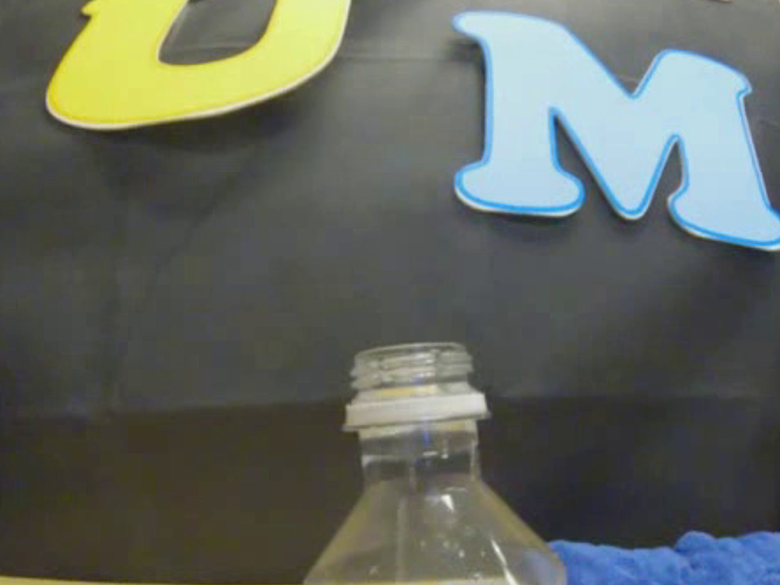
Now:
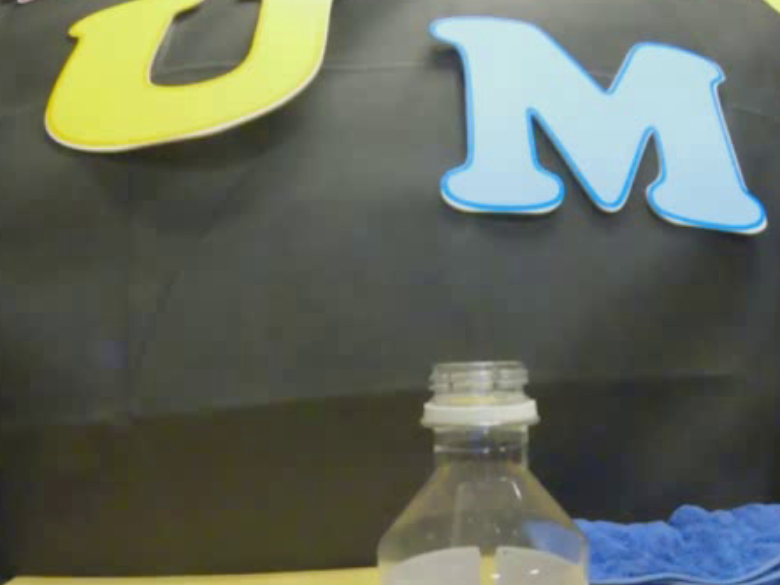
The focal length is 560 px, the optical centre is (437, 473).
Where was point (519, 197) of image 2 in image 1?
[536, 198]
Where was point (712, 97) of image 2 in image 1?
[737, 108]
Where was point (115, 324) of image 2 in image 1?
[100, 311]
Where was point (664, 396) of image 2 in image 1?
[676, 414]
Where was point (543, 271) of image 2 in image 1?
[557, 278]
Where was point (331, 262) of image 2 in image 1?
[333, 256]
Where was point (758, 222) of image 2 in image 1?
[779, 238]
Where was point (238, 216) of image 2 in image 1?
[238, 204]
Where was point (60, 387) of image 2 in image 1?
[39, 376]
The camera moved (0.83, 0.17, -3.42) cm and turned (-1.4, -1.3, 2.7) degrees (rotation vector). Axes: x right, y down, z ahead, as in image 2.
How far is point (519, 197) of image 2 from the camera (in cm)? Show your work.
Match in image 1: (536, 198)
Lens distortion: too large to triangulate
Depth by eye ≈ 48.8 cm
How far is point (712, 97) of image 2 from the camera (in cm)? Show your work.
Match in image 1: (737, 108)
Lens distortion: too large to triangulate
Depth by eye ≈ 49.1 cm
